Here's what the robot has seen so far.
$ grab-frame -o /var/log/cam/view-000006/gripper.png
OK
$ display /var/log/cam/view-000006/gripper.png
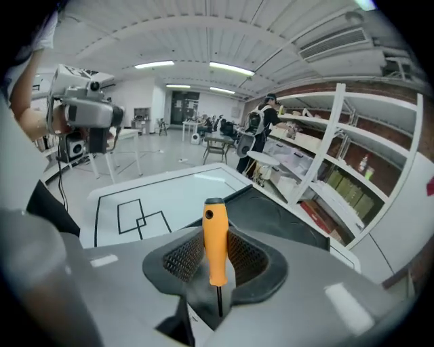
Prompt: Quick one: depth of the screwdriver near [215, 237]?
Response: 0.3 feet

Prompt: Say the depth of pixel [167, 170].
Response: 6.3 feet

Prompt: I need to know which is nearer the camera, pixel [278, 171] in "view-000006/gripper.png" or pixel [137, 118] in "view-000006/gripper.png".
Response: Pixel [278, 171] in "view-000006/gripper.png"

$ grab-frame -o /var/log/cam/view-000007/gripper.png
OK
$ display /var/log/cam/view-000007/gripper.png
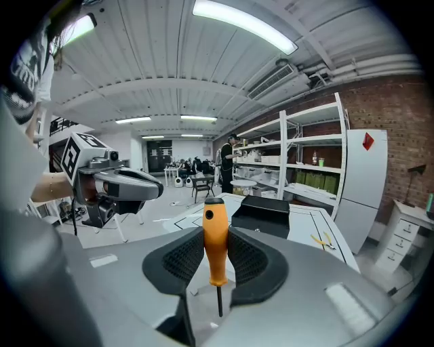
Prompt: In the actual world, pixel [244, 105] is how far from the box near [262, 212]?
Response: 11.7 feet

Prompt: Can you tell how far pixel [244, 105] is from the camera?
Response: 9.6 feet

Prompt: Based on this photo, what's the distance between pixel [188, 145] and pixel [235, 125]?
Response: 9.2 feet

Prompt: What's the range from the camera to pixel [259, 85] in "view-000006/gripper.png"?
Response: 10.6 feet

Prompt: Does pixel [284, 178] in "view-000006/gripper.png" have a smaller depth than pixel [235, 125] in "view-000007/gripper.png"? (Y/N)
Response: Y

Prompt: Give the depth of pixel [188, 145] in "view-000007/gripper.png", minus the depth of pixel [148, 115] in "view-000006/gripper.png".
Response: 5.3 feet

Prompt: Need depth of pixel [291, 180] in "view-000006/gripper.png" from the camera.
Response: 5.3 feet

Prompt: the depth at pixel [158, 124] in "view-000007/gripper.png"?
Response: 13.5 feet

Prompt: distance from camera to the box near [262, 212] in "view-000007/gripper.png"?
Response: 1.6 feet

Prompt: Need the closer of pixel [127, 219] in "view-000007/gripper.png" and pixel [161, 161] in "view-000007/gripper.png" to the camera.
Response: Pixel [127, 219] in "view-000007/gripper.png"

